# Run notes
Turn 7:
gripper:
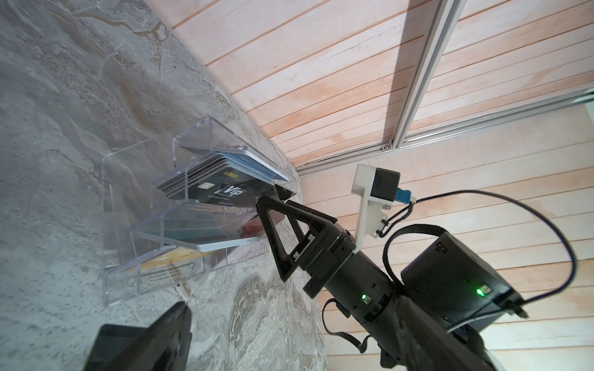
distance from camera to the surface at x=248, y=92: 44.2 centimetres
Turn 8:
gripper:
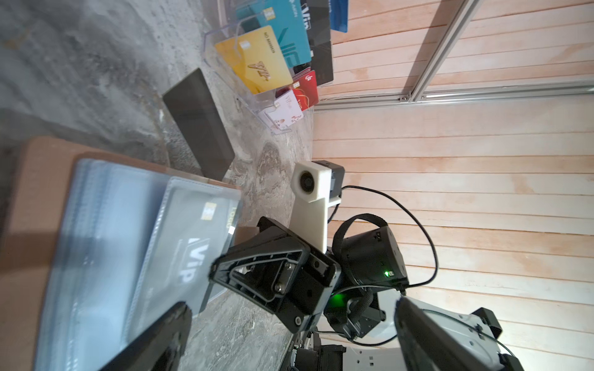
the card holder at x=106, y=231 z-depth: 9.6 centimetres
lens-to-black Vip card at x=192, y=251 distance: 13.7 centimetres
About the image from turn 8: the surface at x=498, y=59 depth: 62.0 centimetres
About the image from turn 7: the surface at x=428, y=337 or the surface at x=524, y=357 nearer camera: The surface at x=428, y=337
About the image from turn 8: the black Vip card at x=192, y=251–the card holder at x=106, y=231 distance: 5.0 centimetres
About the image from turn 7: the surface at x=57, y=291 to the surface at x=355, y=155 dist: 81.8 centimetres
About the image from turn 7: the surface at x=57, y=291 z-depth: 12.2 centimetres
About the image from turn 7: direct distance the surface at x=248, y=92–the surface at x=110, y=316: 40.9 centimetres
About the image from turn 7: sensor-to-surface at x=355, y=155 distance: 81.4 centimetres
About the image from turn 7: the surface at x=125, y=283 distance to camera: 15.6 centimetres
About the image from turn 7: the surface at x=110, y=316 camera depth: 14.3 centimetres
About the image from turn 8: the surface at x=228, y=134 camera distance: 22.0 centimetres
